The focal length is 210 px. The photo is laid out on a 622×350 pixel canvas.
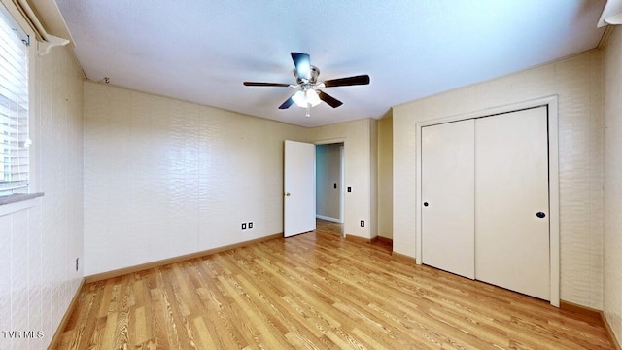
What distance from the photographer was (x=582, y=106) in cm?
185

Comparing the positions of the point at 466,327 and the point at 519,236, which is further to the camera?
the point at 519,236

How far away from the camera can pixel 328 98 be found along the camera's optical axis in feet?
7.22

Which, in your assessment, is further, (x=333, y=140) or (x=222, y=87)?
(x=333, y=140)

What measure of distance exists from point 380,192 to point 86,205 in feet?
13.7

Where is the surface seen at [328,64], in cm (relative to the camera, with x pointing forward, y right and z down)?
(198, 17, -102)

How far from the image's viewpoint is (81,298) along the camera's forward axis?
2.07 m

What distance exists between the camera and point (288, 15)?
4.57 feet

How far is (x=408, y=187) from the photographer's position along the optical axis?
120 inches

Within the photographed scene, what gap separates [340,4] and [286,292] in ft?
8.17

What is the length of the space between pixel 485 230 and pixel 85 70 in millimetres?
4549

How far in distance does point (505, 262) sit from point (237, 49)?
3345 millimetres

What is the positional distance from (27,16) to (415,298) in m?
3.44

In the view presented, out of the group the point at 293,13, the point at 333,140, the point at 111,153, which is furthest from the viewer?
the point at 333,140

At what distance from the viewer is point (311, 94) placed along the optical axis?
82.2 inches

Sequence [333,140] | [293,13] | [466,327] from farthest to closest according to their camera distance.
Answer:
[333,140] → [466,327] → [293,13]

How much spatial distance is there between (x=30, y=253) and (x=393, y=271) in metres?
3.15

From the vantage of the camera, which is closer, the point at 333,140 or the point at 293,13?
the point at 293,13

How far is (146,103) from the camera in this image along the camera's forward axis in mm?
2760

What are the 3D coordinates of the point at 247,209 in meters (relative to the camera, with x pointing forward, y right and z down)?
(3.76, -1.12, 0.61)

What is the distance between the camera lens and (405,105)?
307cm

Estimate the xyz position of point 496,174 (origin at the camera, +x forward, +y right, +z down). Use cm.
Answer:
(233, 201, -1)

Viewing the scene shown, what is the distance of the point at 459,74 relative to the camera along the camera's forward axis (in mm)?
2197
